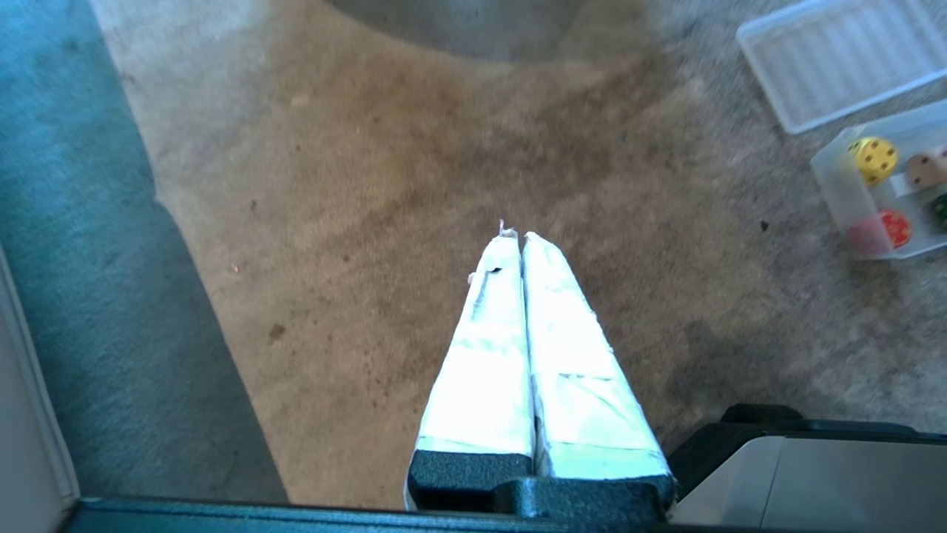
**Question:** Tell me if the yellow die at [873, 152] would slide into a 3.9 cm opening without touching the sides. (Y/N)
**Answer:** N.

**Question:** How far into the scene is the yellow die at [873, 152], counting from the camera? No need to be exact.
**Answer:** About 64 cm from the camera.

